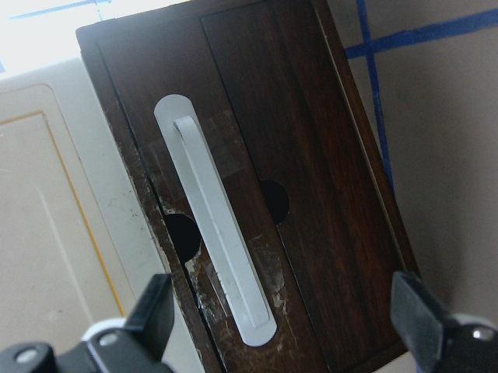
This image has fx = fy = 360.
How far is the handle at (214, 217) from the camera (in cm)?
27.8
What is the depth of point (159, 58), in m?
0.276
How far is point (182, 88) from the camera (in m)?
0.280
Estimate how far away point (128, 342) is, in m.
0.096
